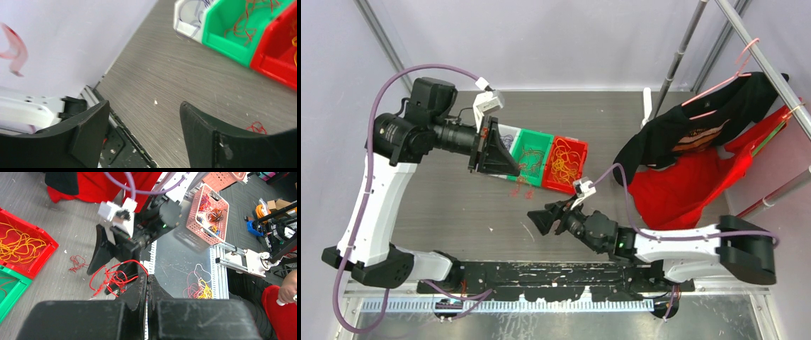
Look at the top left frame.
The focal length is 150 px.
(1) Quick one: is the white bin at pixel (182, 19) leftward of the tool tip? Return a boolean.
Solution: false
(2) What is the remaining forward travel for the fingers to reach the white bin at pixel (182, 19)? No need to be exact.
Solution: 32 centimeters in the pointing direction.
